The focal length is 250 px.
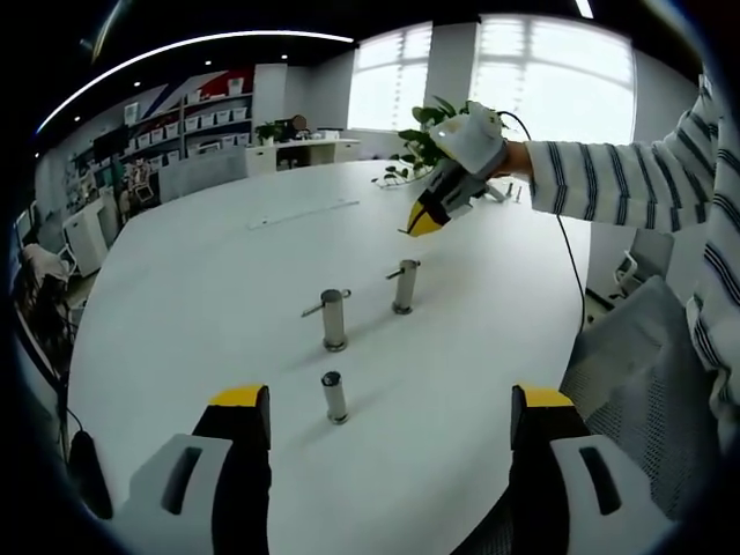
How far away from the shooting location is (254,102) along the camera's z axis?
330.4 cm

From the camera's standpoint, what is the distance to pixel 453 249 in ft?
1.474

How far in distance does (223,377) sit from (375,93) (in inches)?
160.42

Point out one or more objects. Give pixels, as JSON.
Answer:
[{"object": "striped sleeve", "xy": [624, 185]}]

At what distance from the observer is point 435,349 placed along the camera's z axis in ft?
0.831

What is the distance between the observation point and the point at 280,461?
139 mm

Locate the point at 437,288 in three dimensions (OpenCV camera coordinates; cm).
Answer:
(7.3, 0.9, 34.5)

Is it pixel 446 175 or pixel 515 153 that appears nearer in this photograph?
pixel 515 153

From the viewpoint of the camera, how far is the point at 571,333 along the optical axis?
28.3cm

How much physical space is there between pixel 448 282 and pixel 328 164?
1.026m

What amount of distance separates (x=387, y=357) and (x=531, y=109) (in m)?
2.643

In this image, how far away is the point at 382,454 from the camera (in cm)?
15.8

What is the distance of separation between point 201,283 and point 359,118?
407.9cm

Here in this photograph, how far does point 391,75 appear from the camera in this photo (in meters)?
2.595

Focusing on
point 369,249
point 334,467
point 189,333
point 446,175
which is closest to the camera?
point 334,467

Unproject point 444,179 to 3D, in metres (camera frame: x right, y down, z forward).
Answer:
(0.078, -0.137, 0.300)

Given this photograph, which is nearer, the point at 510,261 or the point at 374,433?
the point at 374,433

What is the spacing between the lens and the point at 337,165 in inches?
42.69
